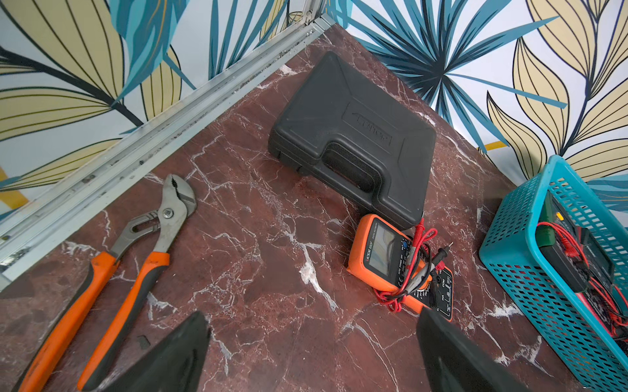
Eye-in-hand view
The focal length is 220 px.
| the basket at (552, 300) axial distance ahead of gripper | 16.2 cm |
| jaw tips to the orange multimeter at (380, 256) forward along the approach axis | 15.4 cm |
| the black case at (347, 136) relative offset (hand frame) | 4.7 cm right, 2.0 cm up and 23.8 cm forward |
| the basket at (552, 300) offset left or right of the gripper | 35.6 cm right |
| L/R offset from the jaws to the orange multimeter at (380, 256) | 8.5 cm right |
